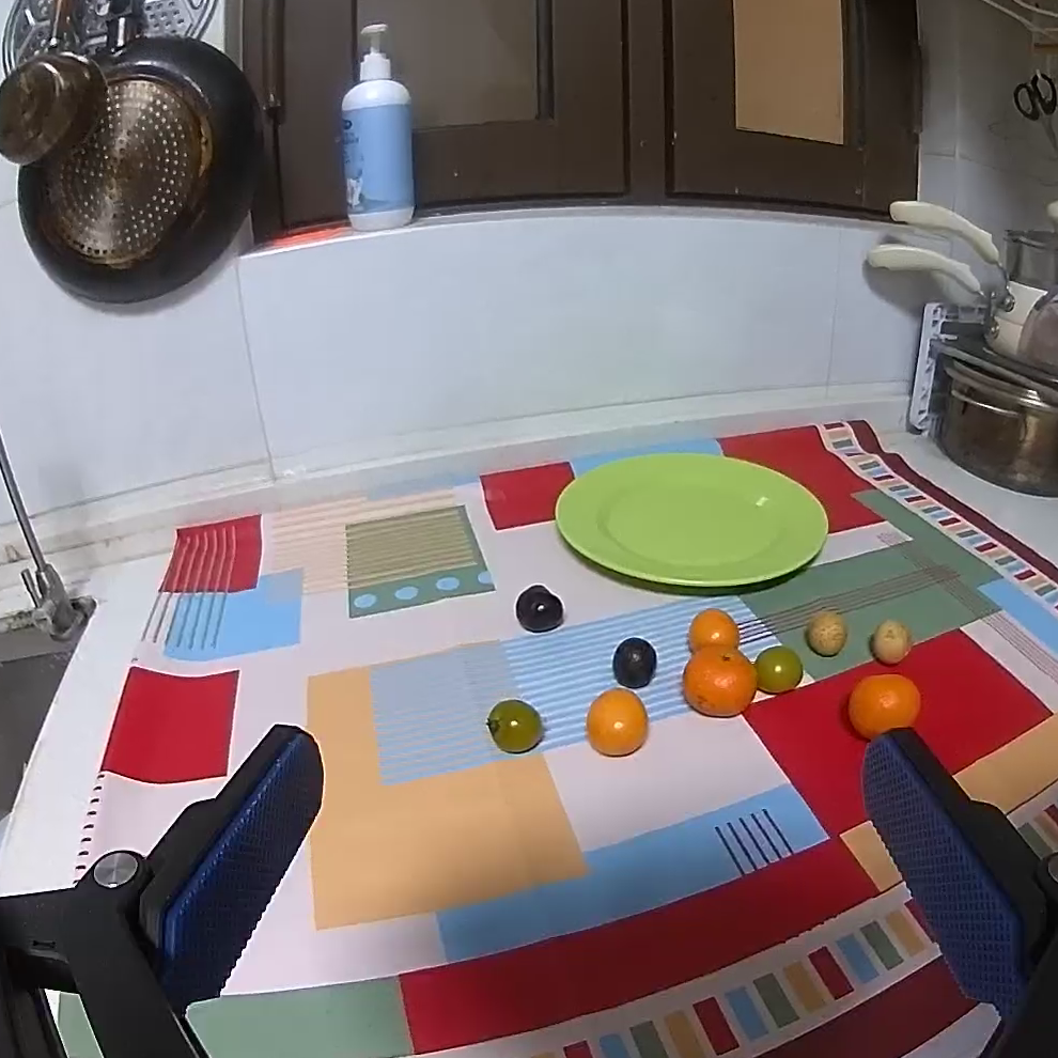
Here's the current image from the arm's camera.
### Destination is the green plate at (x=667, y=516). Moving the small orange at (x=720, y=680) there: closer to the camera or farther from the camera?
farther

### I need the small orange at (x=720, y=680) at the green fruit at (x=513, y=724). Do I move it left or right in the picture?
left

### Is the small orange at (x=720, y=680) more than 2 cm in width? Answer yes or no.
Yes

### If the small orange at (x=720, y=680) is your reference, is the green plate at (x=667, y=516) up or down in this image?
up

